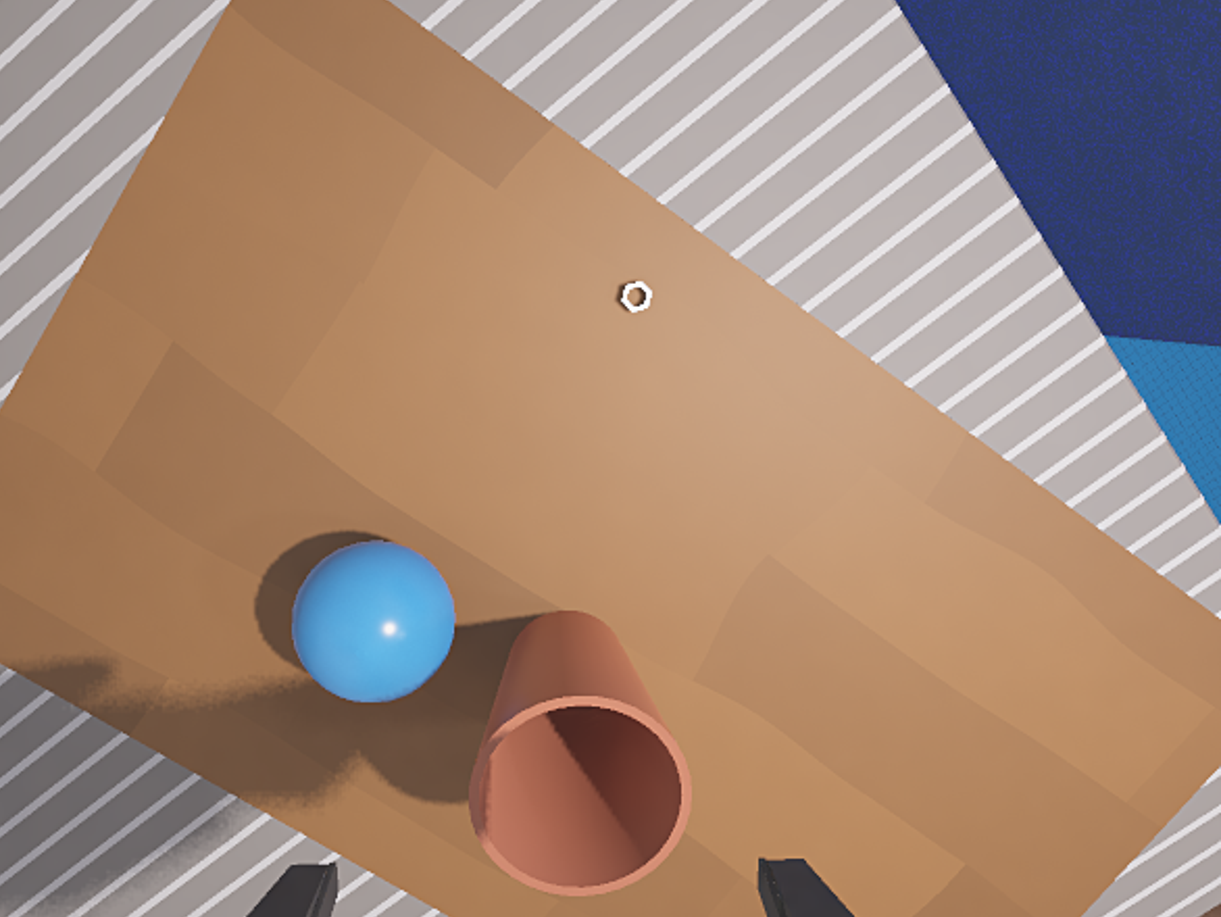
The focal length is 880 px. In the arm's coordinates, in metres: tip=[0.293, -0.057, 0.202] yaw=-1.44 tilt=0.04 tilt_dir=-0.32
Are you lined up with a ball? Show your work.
Ball: pixel (374, 622)
Spot straight below the gripper: (537, 579)
Error right in the picture ≈ -0.053 m
Error up in the picture ≈ 0.005 m (as if seen from straight overhead; perspective puts the point's pixel below the landing spot)
Picture right, in the arm's axes = (cos(yaw), sin(yaw)) = (cos(-1.44), sin(-1.44)) = (0.130, -0.991)
Picture up, in the arm's axes = (-sin(yaw), cos(yaw)) = (0.991, 0.130)
Move = error right * picture right + error up * picture up = -0.053 * (0.130, -0.991) + 0.005 * (0.991, 0.130) = (-0.002, 0.053) m
Goal = tip + move = (0.293, -0.057) + (-0.002, 0.053) = (0.291, -0.004) m
Length of the move = sqrt((-0.002)^2 + 0.053^2) = 0.053 m
Lined up (within 0.02 m)? 0.053 >= 0.02, so no
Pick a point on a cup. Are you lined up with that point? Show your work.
Cup: pixel (576, 765)
Spot straight below the gripper: (537, 579)
Error right in the picture ≈ 0.013 m
Error up in the picture ≈ -0.059 m
Picture right, in the arm's axes = (cos(yaw), sin(yaw)) = (cos(-1.44), sin(-1.44)) = (0.130, -0.991)
Picture up, in the arm's axes = (-sin(yaw), cos(yaw)) = (0.991, 0.130)
Move = error right * picture right + error up * picture up = 0.013 * (0.130, -0.991) + (-0.059) * (0.991, 0.130) = (-0.057, -0.021) m
Goal = tip + move = (0.293, -0.057) + (-0.057, -0.021) = (0.236, -0.078) m
Length of the move = sqrt((-0.057)^2 + (-0.021)^2) = 0.061 m
Lined up (within 0.02 m)? 0.061 >= 0.02, so no
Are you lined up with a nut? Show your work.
Nut: pixel (646, 296)
Spot straight below the gripper: (537, 579)
Error right in the picture ≈ 0.040 m
Error up in the picture ≈ 0.108 m
Picture right, in the arm's axes = (cos(yaw), sin(yaw)) = (cos(-1.44), sin(-1.44)) = (0.130, -0.991)
Picture up, in the arm's axes = (-sin(yaw), cos(yaw)) = (0.991, 0.130)
Move = error right * picture right + error up * picture up = 0.040 * (0.130, -0.991) + 0.108 * (0.991, 0.130) = (0.112, -0.026) m
Goal = tip + move = (0.293, -0.057) + (0.112, -0.026) = (0.405, -0.083) m
Length of the move = sqrt(0.112^2 + (-0.026)^2) = 0.115 m
Lined up (within 0.02 m)? 0.115 >= 0.02, so no
